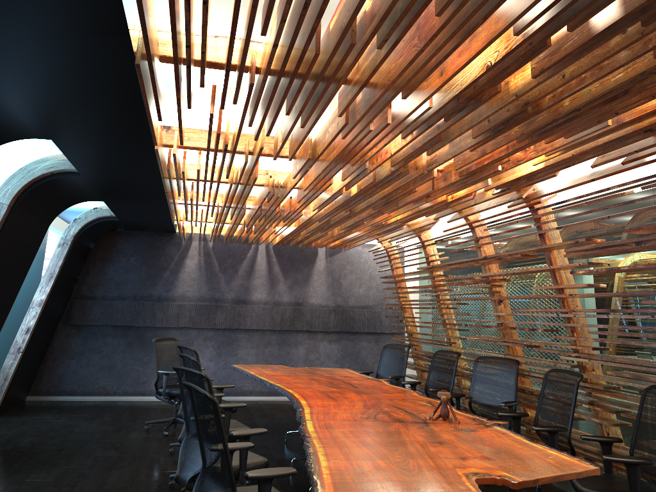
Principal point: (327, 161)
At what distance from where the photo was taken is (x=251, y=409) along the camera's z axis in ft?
31.9

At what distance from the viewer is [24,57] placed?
3282 mm

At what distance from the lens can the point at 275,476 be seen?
305 cm

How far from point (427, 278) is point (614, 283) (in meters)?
2.83

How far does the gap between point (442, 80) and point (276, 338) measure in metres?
8.93

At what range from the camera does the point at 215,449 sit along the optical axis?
3.16 meters

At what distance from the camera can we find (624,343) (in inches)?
184

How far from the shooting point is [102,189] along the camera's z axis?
691 cm

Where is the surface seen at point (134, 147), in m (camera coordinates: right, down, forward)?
(-1.73, -0.13, 5.02)

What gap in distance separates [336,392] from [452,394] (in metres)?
1.32

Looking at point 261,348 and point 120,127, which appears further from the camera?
point 261,348

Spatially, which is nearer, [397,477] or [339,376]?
[397,477]

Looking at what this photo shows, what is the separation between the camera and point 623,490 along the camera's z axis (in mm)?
3751

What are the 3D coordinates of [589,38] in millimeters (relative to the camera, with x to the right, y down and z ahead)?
(1195, -565, 2566)

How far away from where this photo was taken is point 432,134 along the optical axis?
13.4ft

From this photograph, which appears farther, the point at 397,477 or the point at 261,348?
the point at 261,348

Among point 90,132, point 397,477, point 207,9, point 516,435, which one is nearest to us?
point 207,9

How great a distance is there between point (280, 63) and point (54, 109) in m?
2.10

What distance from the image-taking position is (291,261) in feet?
37.5

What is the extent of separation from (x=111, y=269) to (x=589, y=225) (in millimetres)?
8305

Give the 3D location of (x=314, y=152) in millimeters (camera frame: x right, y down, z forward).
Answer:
(-119, -83, 4842)

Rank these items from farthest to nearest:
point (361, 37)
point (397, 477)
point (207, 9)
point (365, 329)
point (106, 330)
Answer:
point (365, 329) > point (106, 330) > point (397, 477) > point (361, 37) > point (207, 9)

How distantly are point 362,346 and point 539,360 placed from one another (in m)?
5.86
